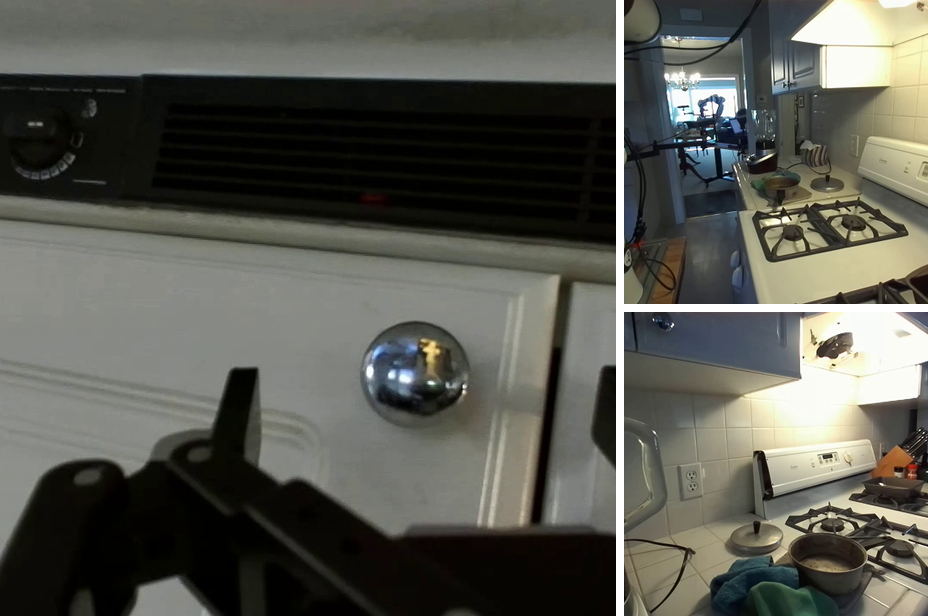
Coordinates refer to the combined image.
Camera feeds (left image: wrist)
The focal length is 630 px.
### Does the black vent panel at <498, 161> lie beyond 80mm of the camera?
Yes

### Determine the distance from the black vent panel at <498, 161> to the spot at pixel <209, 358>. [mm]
Around 117mm, point to point.

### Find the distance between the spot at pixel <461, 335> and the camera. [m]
That's 0.202m.

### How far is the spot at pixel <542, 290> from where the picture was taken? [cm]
20.2cm.

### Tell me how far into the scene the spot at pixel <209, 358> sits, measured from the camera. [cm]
Somewhere near 22.2cm.

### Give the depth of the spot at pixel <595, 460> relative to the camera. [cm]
18.3cm.

